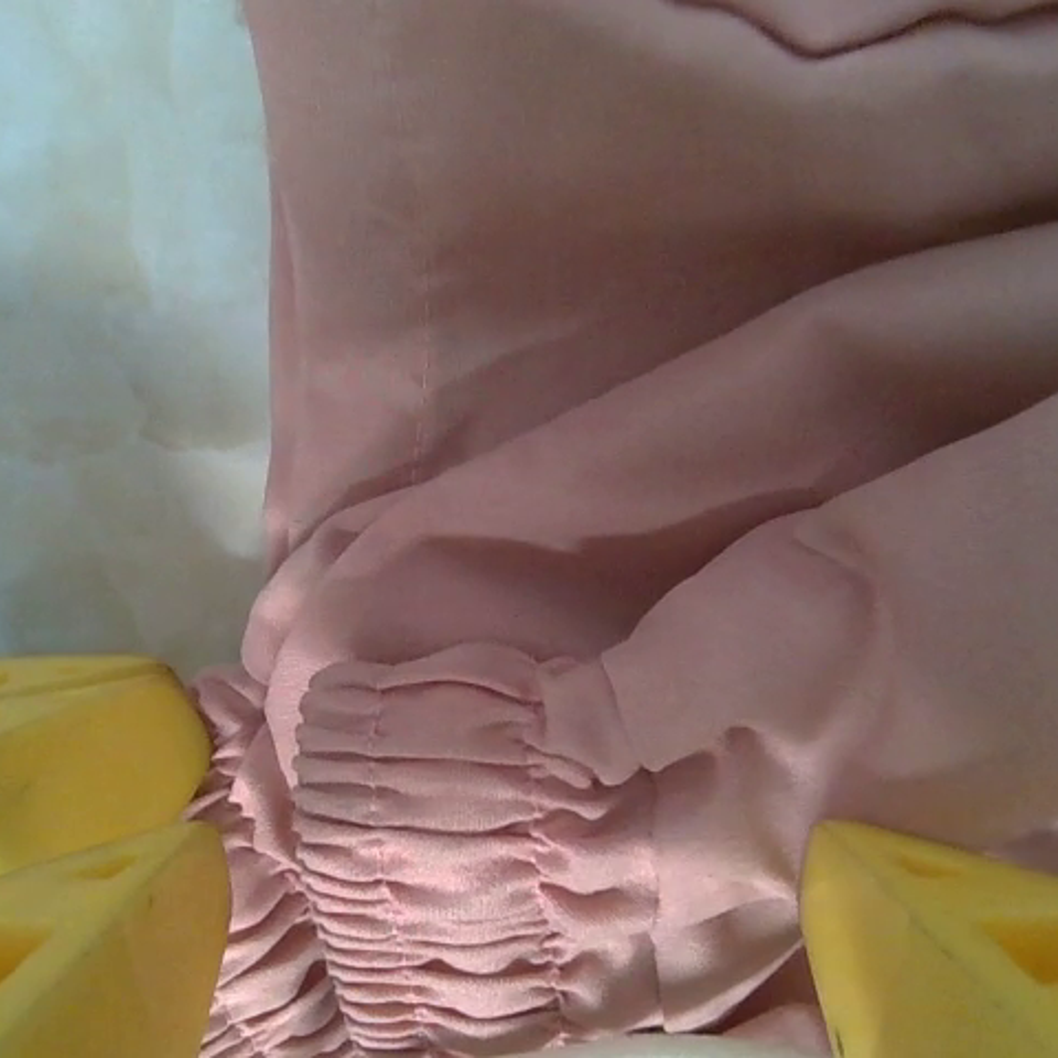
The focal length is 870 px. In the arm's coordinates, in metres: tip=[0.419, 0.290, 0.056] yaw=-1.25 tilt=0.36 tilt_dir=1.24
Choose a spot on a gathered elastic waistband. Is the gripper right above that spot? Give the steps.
Gathered elastic waistband: at (444, 816)
Going straight down, the gripper lands at: (518, 859)
Gap right in the image ≈ -0.008 m
Gap up in the image ≈ 0.004 m
Image right, in the arm's axes = (cos(yaw), sin(yaw)) = (cos(-1.25), sin(-1.25)) = (0.315, -0.949)
Image up, in the arm's axes = (-sin(yaw), cos(yaw)) = (0.949, 0.315)
Move = gap right × image right + gap up × image up = -0.008 × (0.315, -0.949) + 0.004 × (0.949, 0.315) = (0.001, 0.009) m
New position = tip + move = (0.419, 0.290) + (0.001, 0.009) = (0.420, 0.299) m
Distance to move = √(0.001² + 0.009²) = 0.009 m
Lined up (within 0.02 m)? 0.009 < 0.02, so yes
